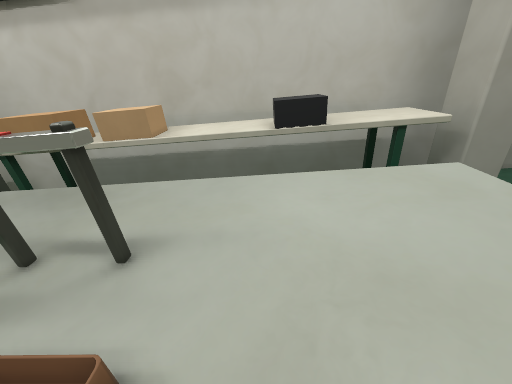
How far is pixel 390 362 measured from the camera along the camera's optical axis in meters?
0.203

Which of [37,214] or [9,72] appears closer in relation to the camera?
[37,214]

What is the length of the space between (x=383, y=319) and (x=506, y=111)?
6.837 ft

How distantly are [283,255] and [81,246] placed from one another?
370 mm

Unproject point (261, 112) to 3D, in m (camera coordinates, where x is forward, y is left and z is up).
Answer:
(2.178, -0.055, 0.795)

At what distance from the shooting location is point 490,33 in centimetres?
136.7

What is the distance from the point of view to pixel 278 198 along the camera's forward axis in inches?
19.83

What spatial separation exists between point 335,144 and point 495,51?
1205 millimetres

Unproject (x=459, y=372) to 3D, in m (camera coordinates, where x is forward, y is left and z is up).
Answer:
(0.192, -0.179, -0.159)

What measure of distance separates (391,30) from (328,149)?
3.607 feet

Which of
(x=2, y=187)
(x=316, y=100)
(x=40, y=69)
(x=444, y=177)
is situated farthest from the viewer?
(x=2, y=187)

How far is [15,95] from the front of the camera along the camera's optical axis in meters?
2.180

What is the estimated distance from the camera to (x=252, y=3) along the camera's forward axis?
1.798 metres

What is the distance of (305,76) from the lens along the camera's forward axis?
2.023 meters

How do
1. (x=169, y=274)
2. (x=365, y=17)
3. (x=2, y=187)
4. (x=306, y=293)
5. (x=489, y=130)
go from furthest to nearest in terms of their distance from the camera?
(x=2, y=187), (x=365, y=17), (x=489, y=130), (x=169, y=274), (x=306, y=293)

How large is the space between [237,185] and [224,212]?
136 mm

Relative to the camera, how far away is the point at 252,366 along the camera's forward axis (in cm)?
20.9

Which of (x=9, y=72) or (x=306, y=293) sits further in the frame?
(x=9, y=72)

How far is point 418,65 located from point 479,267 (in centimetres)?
237.9

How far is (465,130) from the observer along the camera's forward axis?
1.578 metres

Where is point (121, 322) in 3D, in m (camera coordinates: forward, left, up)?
(0.261, 0.161, -0.156)

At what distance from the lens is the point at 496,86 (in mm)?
1399
